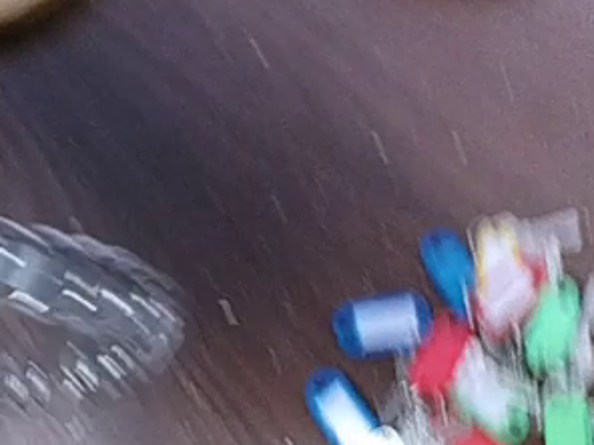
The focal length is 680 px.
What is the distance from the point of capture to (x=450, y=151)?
0.396 m

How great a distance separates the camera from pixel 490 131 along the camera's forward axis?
1.306 feet

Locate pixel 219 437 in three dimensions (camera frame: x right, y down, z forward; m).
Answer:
(-0.035, 0.107, 0.326)

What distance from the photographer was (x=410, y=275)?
0.357 meters

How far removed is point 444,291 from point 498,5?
0.227 meters

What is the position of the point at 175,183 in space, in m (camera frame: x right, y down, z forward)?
(-0.075, -0.024, 0.419)

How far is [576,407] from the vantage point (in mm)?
296

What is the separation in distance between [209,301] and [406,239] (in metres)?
0.111

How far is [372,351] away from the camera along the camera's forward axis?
336 millimetres

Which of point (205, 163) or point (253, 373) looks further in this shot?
point (205, 163)

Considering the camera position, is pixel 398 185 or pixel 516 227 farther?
pixel 398 185

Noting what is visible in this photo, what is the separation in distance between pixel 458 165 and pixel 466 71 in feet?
0.246

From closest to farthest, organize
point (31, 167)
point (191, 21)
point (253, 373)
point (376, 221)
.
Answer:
point (253, 373), point (376, 221), point (31, 167), point (191, 21)

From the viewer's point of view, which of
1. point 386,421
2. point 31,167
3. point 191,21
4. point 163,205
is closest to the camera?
point 386,421

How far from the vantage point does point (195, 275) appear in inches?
14.97

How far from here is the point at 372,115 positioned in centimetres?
42.2

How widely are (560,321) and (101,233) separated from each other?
0.268m

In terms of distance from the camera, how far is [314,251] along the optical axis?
14.81 inches

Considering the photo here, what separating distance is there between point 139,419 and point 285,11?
31.1cm

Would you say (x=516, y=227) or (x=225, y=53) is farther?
(x=225, y=53)

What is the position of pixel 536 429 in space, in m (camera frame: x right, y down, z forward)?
(0.113, 0.098, 0.299)

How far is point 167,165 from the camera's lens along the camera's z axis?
16.91 inches

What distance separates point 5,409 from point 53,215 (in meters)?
0.134
